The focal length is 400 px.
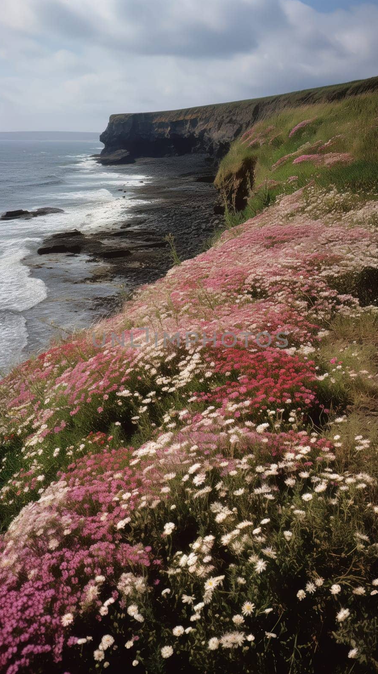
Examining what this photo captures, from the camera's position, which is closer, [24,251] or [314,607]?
[314,607]

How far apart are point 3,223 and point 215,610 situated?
3381 cm

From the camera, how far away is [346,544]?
8.43ft

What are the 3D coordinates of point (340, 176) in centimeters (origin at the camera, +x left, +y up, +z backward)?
(-436, 463, -1155)

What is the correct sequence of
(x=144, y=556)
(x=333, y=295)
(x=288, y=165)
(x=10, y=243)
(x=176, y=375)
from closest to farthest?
1. (x=144, y=556)
2. (x=176, y=375)
3. (x=333, y=295)
4. (x=288, y=165)
5. (x=10, y=243)

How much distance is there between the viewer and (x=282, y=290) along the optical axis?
269 inches

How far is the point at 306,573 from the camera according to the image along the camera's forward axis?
2489 millimetres

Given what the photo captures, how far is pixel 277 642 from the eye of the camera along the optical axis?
87.5 inches

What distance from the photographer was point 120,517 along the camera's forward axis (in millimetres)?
3195

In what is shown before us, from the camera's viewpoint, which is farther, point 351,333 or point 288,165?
point 288,165

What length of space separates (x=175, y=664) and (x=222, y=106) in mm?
77162

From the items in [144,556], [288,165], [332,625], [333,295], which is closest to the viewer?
[332,625]

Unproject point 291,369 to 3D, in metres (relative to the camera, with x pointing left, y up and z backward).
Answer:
(-1.12, -0.36, -4.42)

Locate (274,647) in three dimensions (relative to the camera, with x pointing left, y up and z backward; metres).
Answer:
(-0.47, -1.71, -2.21)

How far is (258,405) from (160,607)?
1921 millimetres

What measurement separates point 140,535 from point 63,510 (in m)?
0.76

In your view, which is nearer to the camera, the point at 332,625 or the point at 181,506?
the point at 332,625

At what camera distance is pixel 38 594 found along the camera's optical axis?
2673mm

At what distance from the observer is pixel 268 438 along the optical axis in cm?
354

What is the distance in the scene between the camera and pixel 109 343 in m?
7.08

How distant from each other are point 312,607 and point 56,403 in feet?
14.7

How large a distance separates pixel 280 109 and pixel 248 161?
1208 inches

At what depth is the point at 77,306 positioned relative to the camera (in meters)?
14.7
